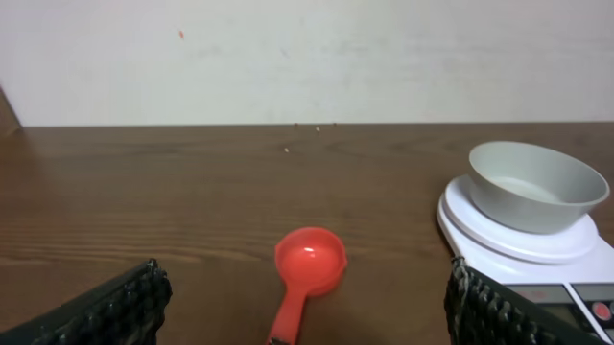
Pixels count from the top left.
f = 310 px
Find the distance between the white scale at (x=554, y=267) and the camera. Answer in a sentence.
From the viewpoint of this photo, the white scale is 27.7 cm away.
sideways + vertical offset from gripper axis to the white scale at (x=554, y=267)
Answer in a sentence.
In the gripper frame, pointing the fingers straight at the white scale at (x=554, y=267) calls for a shift of 22.1 cm right and 12.6 cm down.
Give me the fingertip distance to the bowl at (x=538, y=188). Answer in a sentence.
The bowl sits 36.5 cm from the gripper's fingertips.
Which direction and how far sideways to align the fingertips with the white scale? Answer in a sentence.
Relative to the jaws, the side-to-side position of the white scale is 22.1 cm right.
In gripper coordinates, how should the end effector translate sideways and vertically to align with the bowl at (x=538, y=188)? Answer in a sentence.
In the tool frame, pointing the fingers straight at the bowl at (x=538, y=188) calls for a shift of 26.0 cm right and 9.7 cm down.
